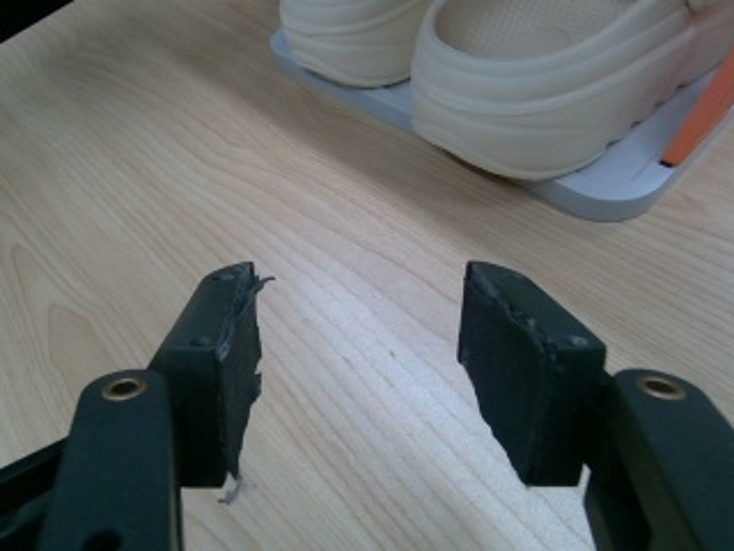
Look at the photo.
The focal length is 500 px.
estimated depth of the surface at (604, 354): 2.9 in
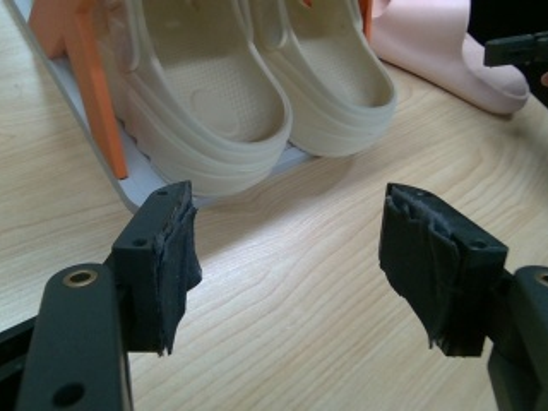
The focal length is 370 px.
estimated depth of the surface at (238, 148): 7.9 in
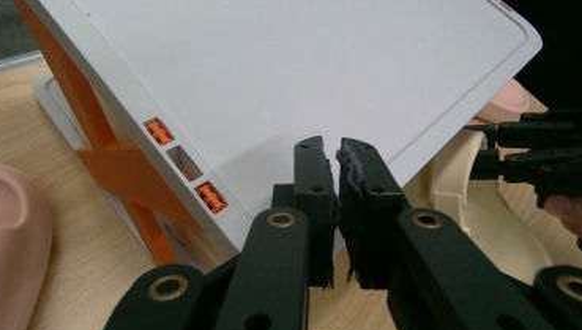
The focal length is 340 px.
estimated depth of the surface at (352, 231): 3.3 in
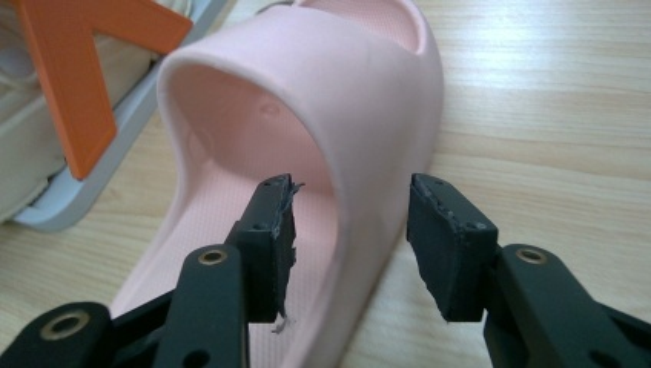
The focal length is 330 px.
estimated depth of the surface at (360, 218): 4.7 in
